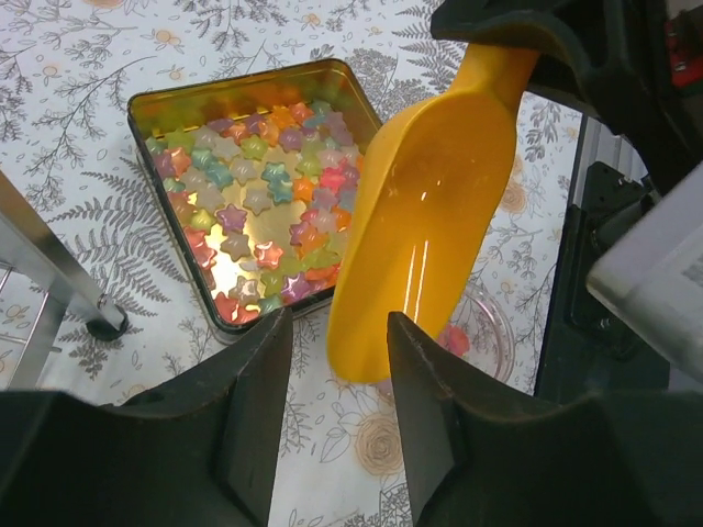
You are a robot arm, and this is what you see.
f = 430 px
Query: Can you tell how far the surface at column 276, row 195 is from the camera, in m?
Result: Measured from the camera, the surface at column 276, row 195 is 0.332 m away.
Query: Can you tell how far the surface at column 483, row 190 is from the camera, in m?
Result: Measured from the camera, the surface at column 483, row 190 is 0.176 m away.
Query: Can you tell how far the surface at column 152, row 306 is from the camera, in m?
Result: Measured from the camera, the surface at column 152, row 306 is 0.287 m away.
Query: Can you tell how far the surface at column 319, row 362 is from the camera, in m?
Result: Measured from the camera, the surface at column 319, row 362 is 0.305 m away.
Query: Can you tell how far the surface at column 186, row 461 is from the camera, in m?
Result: Measured from the camera, the surface at column 186, row 461 is 0.052 m away.
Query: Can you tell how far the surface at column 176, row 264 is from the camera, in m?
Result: Measured from the camera, the surface at column 176, row 264 is 0.301 m away.
